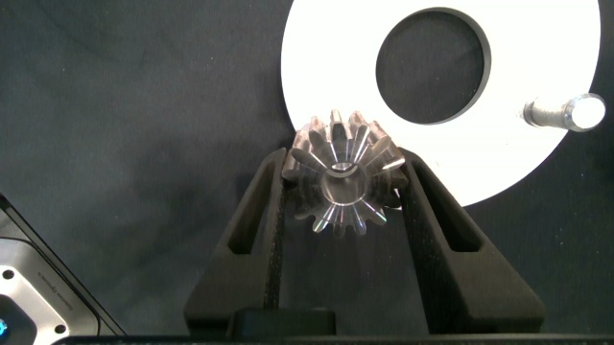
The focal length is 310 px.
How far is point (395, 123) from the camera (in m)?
0.146
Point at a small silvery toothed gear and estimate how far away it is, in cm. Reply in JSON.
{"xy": [343, 161], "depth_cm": 10.2}
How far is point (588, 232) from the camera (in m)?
0.160
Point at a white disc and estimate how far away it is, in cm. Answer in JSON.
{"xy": [481, 149], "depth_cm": 14.6}
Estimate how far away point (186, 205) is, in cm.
17.7
